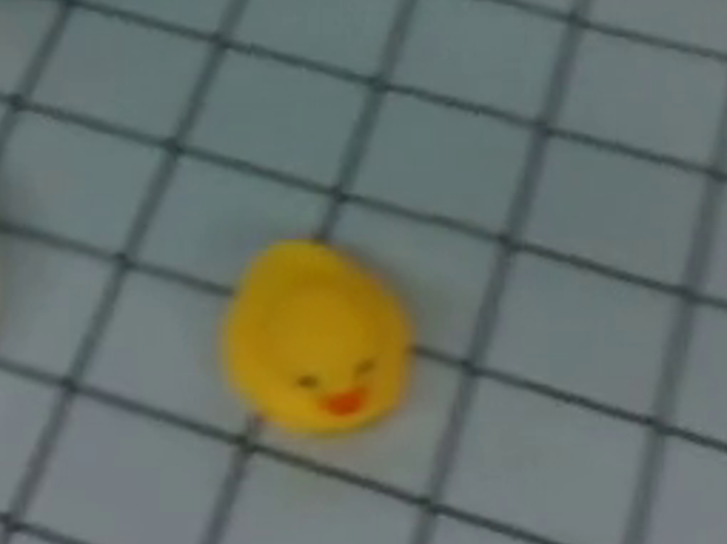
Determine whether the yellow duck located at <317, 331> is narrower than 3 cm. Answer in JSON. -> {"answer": false}
